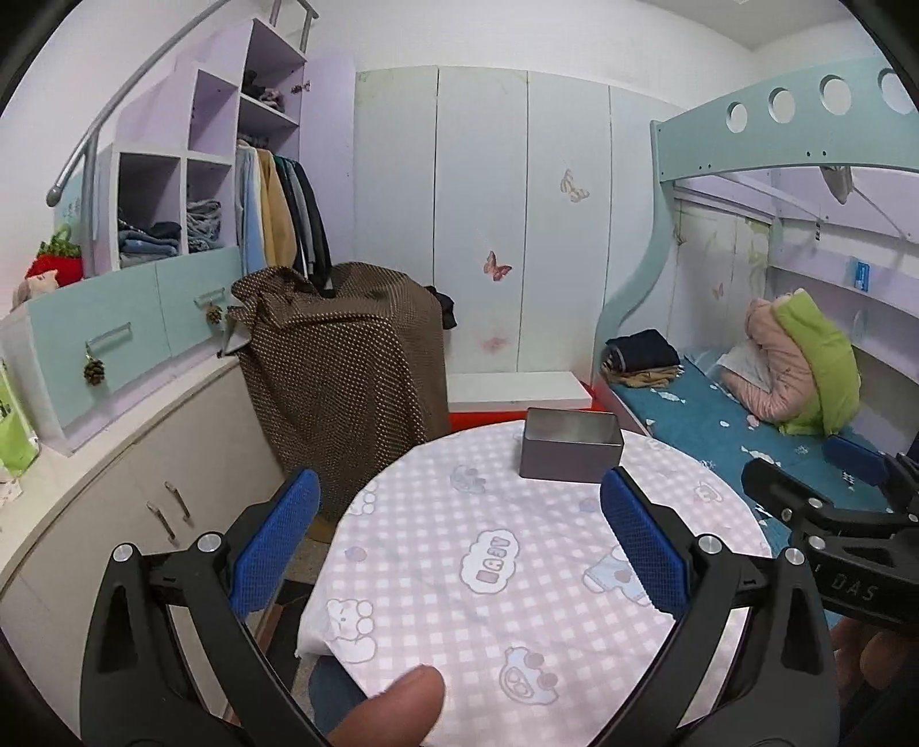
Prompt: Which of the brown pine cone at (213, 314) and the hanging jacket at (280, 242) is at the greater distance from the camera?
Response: the hanging jacket

